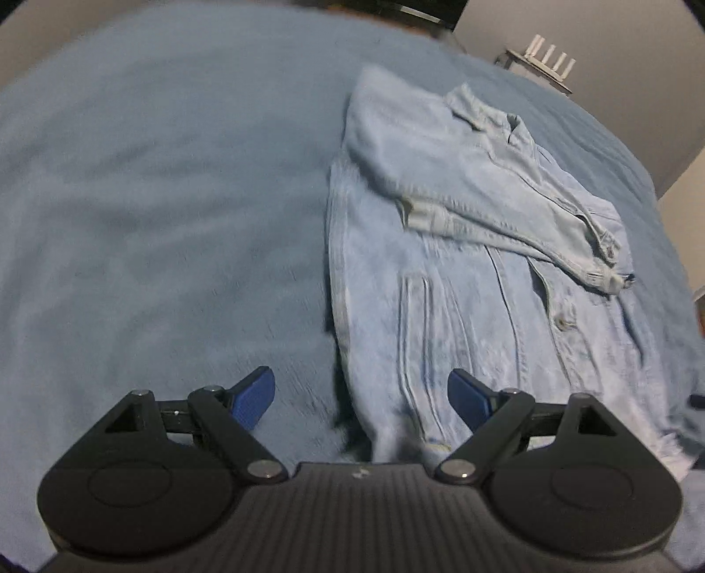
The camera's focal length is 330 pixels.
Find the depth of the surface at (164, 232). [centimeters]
Approximately 21.2 centimeters.
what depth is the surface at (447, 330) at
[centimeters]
23.2 centimeters or so.
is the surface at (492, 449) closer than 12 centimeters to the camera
yes
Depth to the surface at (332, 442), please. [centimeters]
Looks like 17.9 centimeters.
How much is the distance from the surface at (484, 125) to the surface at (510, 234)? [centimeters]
~24.3 centimeters
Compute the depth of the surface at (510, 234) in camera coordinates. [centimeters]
Roughly 35.2 centimeters from the viewpoint.
